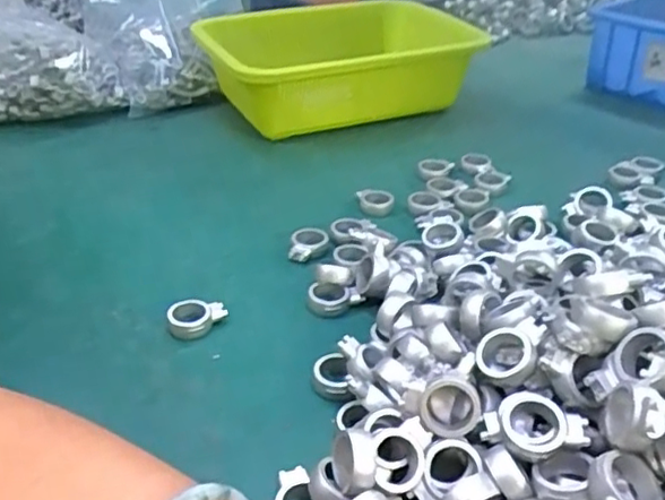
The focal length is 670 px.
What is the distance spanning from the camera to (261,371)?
0.362 metres

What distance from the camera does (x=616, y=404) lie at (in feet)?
0.890

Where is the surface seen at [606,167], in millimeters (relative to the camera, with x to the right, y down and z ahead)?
(232, -69, 574)

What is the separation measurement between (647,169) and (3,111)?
0.581 metres

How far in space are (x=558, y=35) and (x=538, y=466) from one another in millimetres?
787

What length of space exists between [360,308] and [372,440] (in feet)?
0.450

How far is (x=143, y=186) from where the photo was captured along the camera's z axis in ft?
1.830

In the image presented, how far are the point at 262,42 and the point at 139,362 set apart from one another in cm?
45.5

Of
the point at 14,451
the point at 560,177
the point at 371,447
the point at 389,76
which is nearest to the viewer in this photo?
the point at 14,451

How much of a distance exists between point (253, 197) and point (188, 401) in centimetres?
21.9

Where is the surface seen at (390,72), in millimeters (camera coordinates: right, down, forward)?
(54, -165, 623)

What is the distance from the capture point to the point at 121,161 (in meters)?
0.595

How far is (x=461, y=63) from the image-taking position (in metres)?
0.662

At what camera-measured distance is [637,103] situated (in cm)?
70.4

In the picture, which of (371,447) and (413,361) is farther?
(413,361)

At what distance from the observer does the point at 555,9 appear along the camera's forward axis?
95.5cm

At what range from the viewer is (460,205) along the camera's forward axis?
20.18 inches

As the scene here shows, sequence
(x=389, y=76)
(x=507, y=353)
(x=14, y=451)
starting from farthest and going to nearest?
(x=389, y=76)
(x=507, y=353)
(x=14, y=451)

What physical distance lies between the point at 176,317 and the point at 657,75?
0.565 meters

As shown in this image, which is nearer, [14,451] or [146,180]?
[14,451]

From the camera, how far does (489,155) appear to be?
1.895ft

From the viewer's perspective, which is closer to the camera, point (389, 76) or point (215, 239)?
point (215, 239)

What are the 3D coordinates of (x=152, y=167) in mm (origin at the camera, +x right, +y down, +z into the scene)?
(-160, -73, 587)
